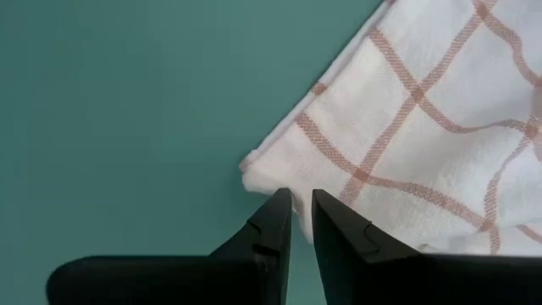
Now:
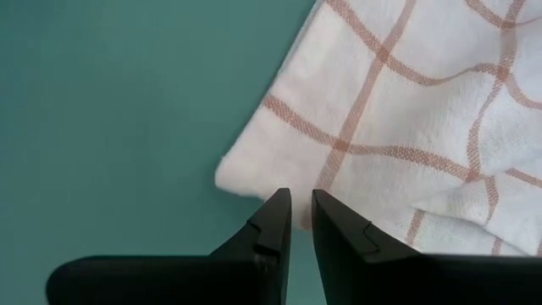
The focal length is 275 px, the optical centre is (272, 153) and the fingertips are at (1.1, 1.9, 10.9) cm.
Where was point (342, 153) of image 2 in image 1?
[361, 182]
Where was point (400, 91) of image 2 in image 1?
[427, 132]
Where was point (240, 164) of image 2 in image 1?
[263, 174]
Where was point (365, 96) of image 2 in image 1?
[392, 131]
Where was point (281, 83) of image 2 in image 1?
[316, 105]
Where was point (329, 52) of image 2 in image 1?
[366, 84]
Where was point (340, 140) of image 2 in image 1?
[360, 169]
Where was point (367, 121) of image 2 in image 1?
[390, 156]
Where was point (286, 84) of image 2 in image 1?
[321, 107]
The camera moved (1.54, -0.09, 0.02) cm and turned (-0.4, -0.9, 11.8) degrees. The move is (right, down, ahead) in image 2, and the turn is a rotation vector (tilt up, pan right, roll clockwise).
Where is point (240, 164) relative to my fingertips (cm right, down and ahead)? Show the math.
In image 1: (263, 174)
Lens distortion: small
Corrected for the turn = (263, 174) rotated by (0.4, 0.9, -11.8) degrees = (272, 173)
Shift in x = 272 − 240 = 32 px
Pixels from centre = 272 − 272 = 0 px
Depth = (focal length × move right − pixels from centre × move ahead) / shift = (275 × 1.54 − 0 × 0.02) / 32 = (423.5 − 0) / 32 = 423.5 / 32 = 13.2 cm
Right of the camera = (x − centre x) × depth / focal length = (240 − 272) × 13.2 / 275 = -1.5 cm
Down from the camera = (y − centre y) × depth / focal length = (164 − 153) × 13.2 / 275 = 0.5 cm
From the fingertips = (right, down, depth) − fingertips = (-1.5, 0.5, 13.2) − (1.1, 1.9, 10.9) = (-2.6, -1.4, 2.3) cm
Would closing now pinch that exact spot? no
